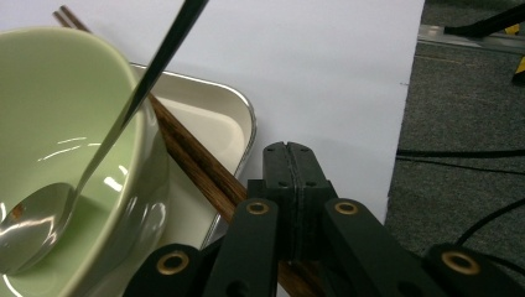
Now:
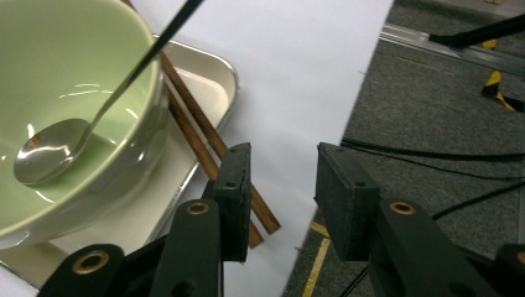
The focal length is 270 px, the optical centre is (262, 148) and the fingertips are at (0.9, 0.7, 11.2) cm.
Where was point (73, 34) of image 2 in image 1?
[46, 82]
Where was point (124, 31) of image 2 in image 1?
[103, 71]
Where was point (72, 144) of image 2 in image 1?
[57, 214]
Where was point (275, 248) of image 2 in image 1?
out of view
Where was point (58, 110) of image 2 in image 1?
[42, 172]
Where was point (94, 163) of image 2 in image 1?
[86, 236]
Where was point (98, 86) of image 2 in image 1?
[84, 138]
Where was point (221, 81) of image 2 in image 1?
[232, 113]
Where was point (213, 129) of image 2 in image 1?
[230, 174]
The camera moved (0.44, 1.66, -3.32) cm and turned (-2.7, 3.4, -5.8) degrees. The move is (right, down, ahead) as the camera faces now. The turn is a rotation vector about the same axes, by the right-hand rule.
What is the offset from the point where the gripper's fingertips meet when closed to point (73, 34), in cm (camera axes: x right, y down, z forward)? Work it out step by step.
In image 1: (46, 82)
Lens distortion: small
Corrected for the turn = (46, 82) rotated by (2.7, -3.4, 5.8) degrees = (24, 41)
Parallax in x = 24 − 73 = -49 px
Pixels from centre = 24 − 262 = -238 px
Depth = (focal length × move right − pixels from centre × move ahead) ÷ parallax = (270 × 0.44 − (-238) × (-3.32)) ÷ (-49) = (118.8 − 790.16) ÷ (-49) = -671.36 ÷ (-49) = 13.7 cm
Right of the camera ≈ -9.7 cm
Down from the camera ≈ -5.9 cm
From the fingertips = (right, down, depth) − fingertips = (-9.7, -5.9, 13.7) − (0.9, 0.7, 11.2) = (-10.6, -6.6, 2.5) cm
Between the fingers? no
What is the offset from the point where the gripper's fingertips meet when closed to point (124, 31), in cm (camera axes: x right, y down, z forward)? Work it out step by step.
In image 1: (103, 71)
Lens distortion: small
Corrected for the turn = (103, 71) rotated by (2.7, -3.4, 5.8) degrees = (88, 36)
Parallax in x = 88 − 124 = -36 px
Pixels from centre = 88 − 262 = -174 px
Depth = (focal length × move right − pixels from centre × move ahead) ÷ parallax = (270 × 0.44 − (-174) × (-3.32)) ÷ (-36) = (118.8 − 577.68) ÷ (-36) = -458.88 ÷ (-36) = 12.7 cm
Right of the camera = (x − centre x) × depth ÷ focal length = (124 − 262) × 12.7 ÷ 270 = -6.5 cm
Down from the camera = (y − centre y) × depth ÷ focal length = (31 − 148) × 12.7 ÷ 270 = -5.5 cm
From the fingertips = (right, down, depth) − fingertips = (-6.5, -5.5, 12.7) − (0.9, 0.7, 11.2) = (-7.4, -6.2, 1.5) cm
Between the fingers? no
